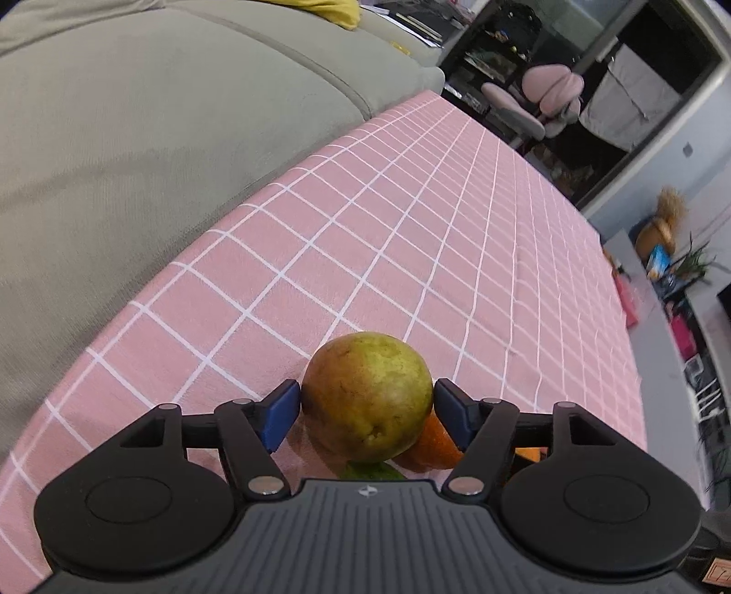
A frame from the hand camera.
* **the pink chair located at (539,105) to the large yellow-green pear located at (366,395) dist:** 229.6cm
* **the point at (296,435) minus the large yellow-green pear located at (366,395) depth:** 4.4cm
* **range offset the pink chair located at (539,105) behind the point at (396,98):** 106.2cm
